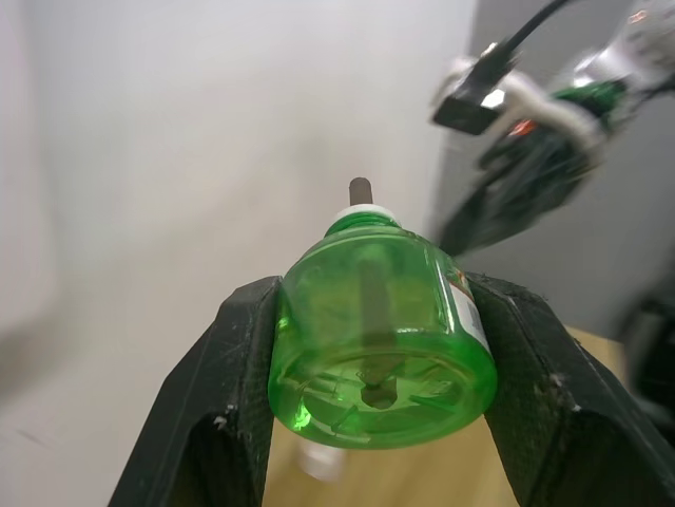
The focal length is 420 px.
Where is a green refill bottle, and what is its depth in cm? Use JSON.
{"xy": [383, 364], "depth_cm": 7.4}
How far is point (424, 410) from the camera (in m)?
0.081
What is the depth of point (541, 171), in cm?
25.1
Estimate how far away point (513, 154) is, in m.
0.257
